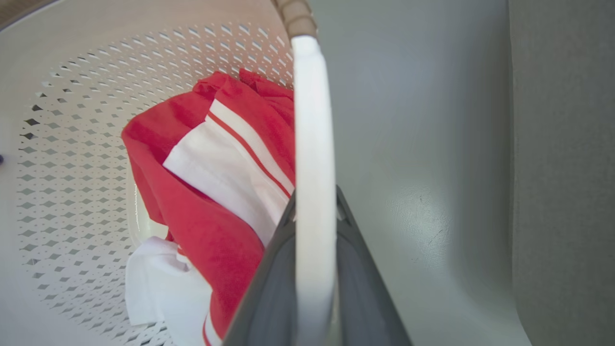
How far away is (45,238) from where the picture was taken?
213 mm
